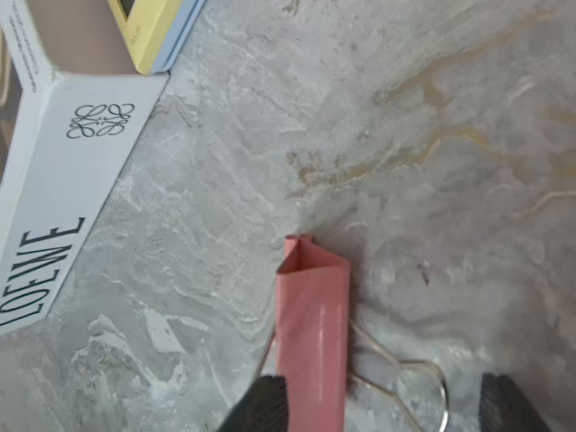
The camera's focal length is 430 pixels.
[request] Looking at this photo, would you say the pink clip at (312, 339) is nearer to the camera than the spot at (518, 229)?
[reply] no
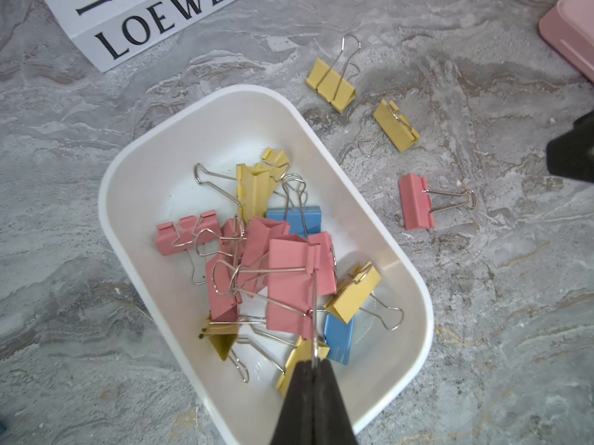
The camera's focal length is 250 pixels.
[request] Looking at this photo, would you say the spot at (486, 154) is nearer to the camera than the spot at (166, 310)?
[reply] no
